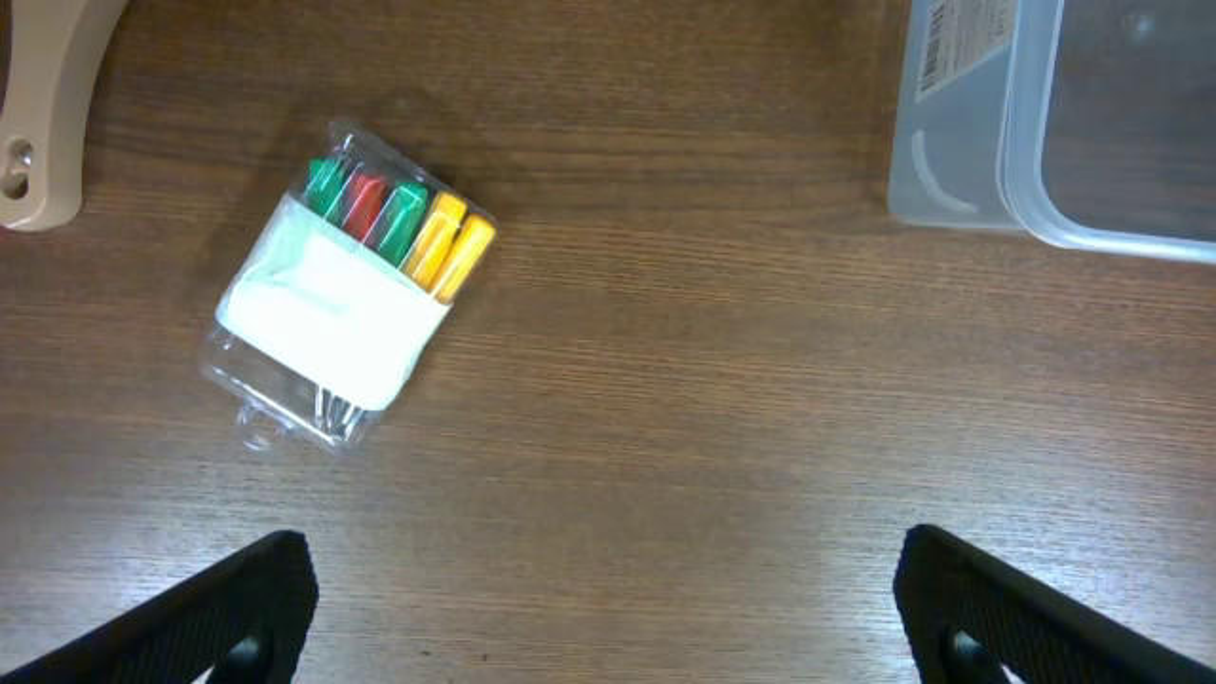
**Question:** Compared with 0.04 m, is the container located at [373, 240] wider?
Options: No | Yes
**Answer:** Yes

**Question:** The label stays put; if you carried the container located at [373, 240] there, would you move it right or left across the image?
Options: left | right
**Answer:** right

**Question:** left or right: which way does the container located at [373, 240] go to reach the wooden handle?
Options: left | right
**Answer:** left

